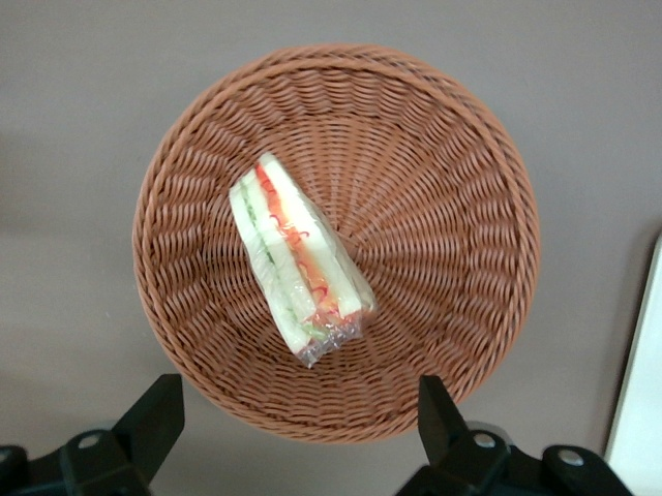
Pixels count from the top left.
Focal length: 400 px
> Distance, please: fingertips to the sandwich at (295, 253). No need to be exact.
About 0.10 m
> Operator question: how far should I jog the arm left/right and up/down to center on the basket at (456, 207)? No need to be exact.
Right by 0.11 m, then up by 0.06 m
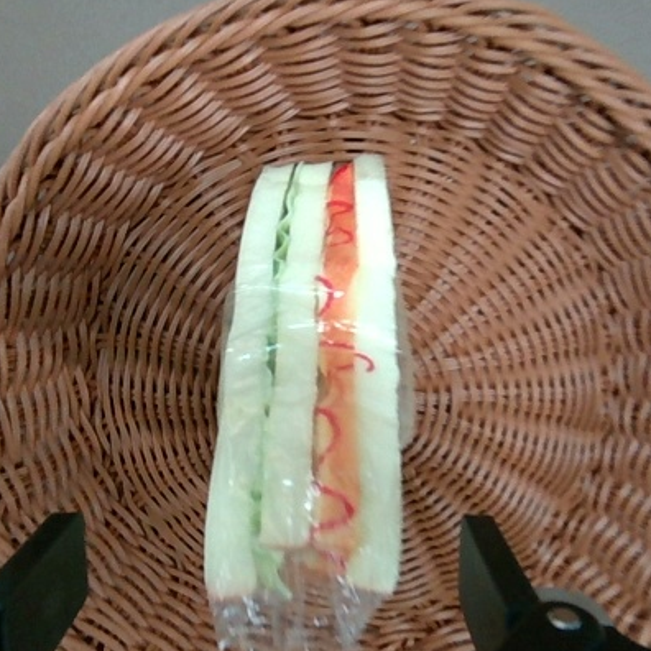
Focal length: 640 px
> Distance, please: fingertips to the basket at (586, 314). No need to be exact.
About 0.16 m
